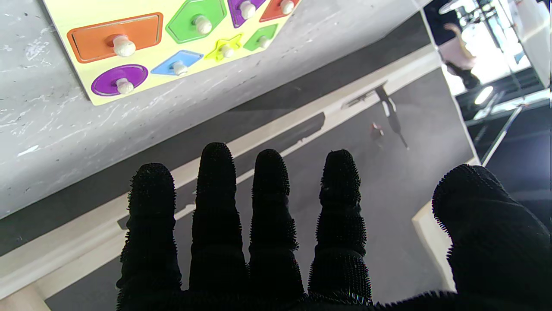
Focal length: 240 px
(1) What's the depth of the purple circle at (120, 79) in this frame? Answer in centimetres. Roughly is fine.
Solution: The depth is 21 cm.
(2) Which one is more distant from the lens: the surface at (312, 46) or the surface at (170, 28)?
Solution: The surface at (312, 46) sits farther back.
(3) When you look at this photo, can you tell me which of the two, the surface at (98, 219) or the surface at (421, 153), is positioned farther away from the camera that took it?
Solution: The surface at (421, 153) is farther.
(4) For my depth test, please say which of the surface at (232, 84) and the surface at (304, 222) is the farther object.
Solution: It would be the surface at (304, 222).
(5) Depth to the surface at (491, 130), please. Answer in centimetres. Roughly is fine.
Solution: About 395 cm.
(6) Between the surface at (491, 130) and the purple circle at (120, 79), how far is it? Answer in centimetres. Roughly is fine.
Solution: It's about 539 cm.
